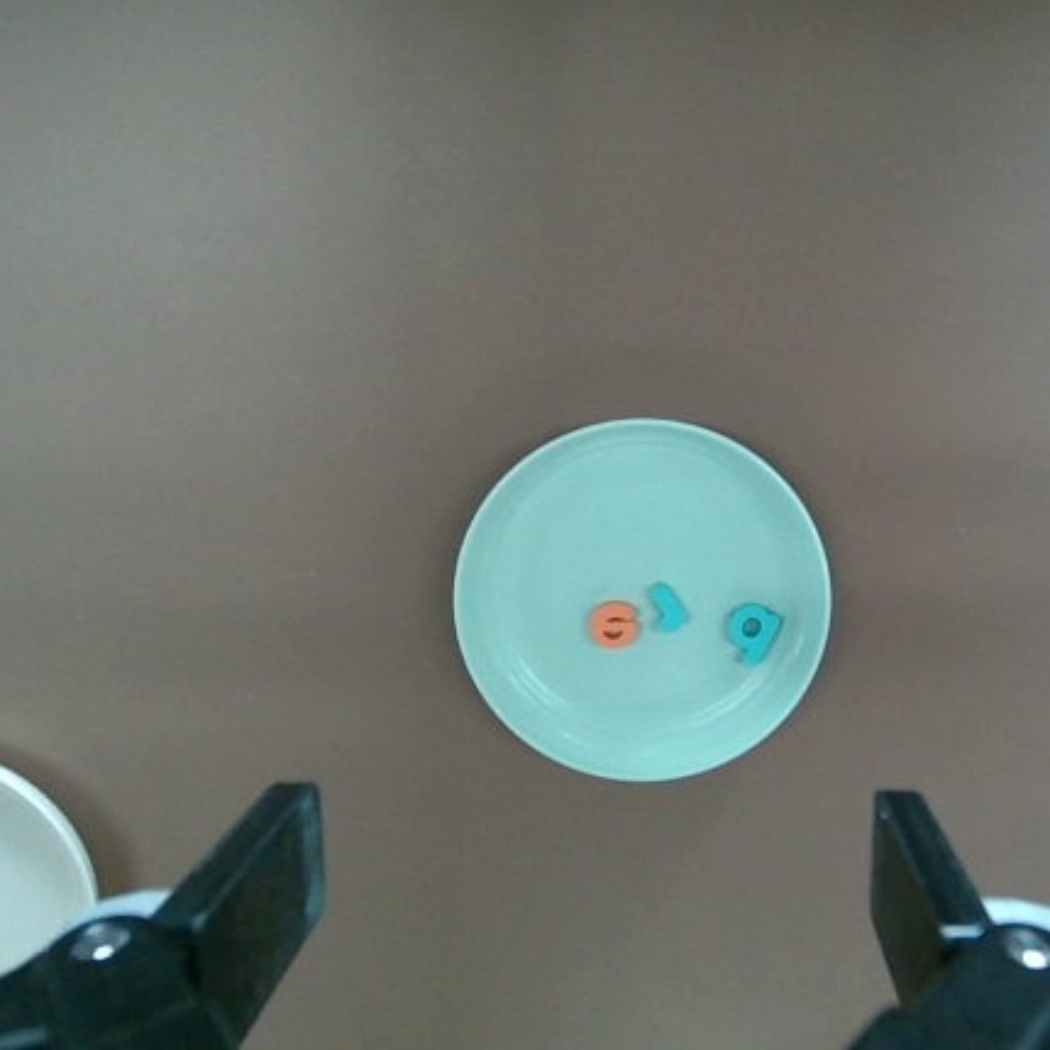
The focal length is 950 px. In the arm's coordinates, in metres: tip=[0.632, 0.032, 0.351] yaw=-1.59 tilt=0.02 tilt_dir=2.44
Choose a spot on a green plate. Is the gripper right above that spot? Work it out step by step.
Green plate: at (614, 504)
Where the gripper would land: (651, 492)
Gap right in the image ≈ -0.021 m
Gap up in the image ≈ -0.006 m
Image right, in the arm's axes = (cos(yaw), sin(yaw)) = (cos(-1.59), sin(-1.59)) = (-0.019, -1.000)
Image up, in the arm's axes = (-sin(yaw), cos(yaw)) = (1.000, -0.019)
Move = gap right * image right + gap up * image up = -0.021 * (-0.019, -1.000) + (-0.006) * (1.000, -0.019) = (-0.006, 0.021) m
Goal = tip + move = (0.632, 0.032) + (-0.006, 0.021) = (0.626, 0.053) m
Distance to move = sqrt((-0.006)^2 + 0.021^2) = 0.022 m
Lined up (within 0.02 m)? 0.022 >= 0.02, so no
